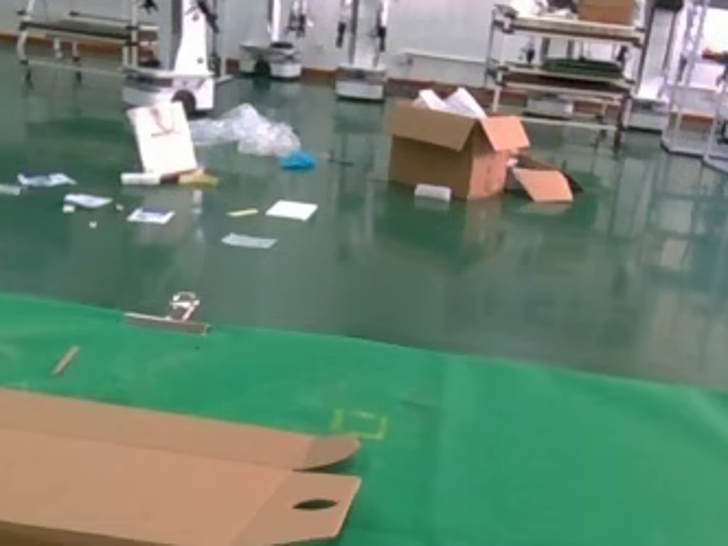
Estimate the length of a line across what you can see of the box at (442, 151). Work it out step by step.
Real size ~ 57.0 cm
Endpoints: (392, 145), (509, 161)
Size in pixels = sqrt((509 - 392)**2 + (161 - 145)**2) = 118 px
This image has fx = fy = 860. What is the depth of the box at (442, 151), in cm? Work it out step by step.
Distance = focal length * real size / size in pixels = 860 * 57.0 / 118 = 415.4 cm
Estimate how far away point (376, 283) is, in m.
3.113
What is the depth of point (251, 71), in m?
5.683
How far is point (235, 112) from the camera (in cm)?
479.3
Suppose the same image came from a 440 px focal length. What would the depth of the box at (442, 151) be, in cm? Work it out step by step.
Distance = focal length * real size / size in pixels = 440 * 57.0 / 118 = 212.5 cm
